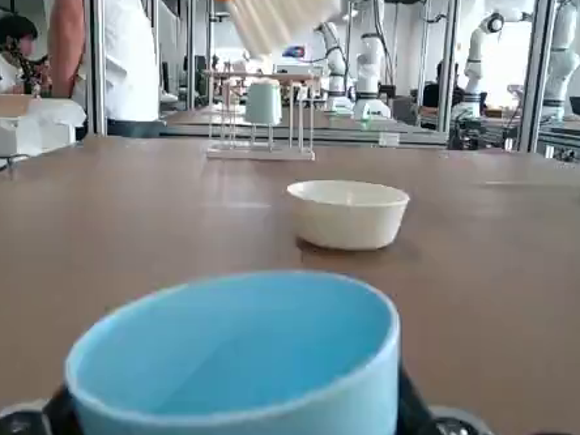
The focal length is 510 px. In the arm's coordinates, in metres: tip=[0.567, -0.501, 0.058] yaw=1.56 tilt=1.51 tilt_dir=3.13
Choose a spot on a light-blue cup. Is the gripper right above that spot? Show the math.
Light-blue cup: pixel (239, 379)
Spot straight below the gripper: (247, 360)
Error right in the image ~ -0.002 m
Error up in the image ~ -0.008 m
Image right, in the arm's axes = (cos(yaw), sin(yaw)) = (cos(1.56), sin(1.56)) = (0.011, 1.000)
Image up, in the arm's axes = (-sin(yaw), cos(yaw)) = (-1.000, 0.011)
Move = error right * image right + error up * image up = -0.002 * (0.011, 1.000) + (-0.008) * (-1.000, 0.011) = (0.008, -0.002) m
New position = tip + move = (0.567, -0.501) + (0.008, -0.002) = (0.575, -0.503) m
Distance to move = sqrt(0.008**2 + (-0.002)**2) = 0.008 m
Lined up (within 0.02 m)? 0.008 < 0.02, so yes
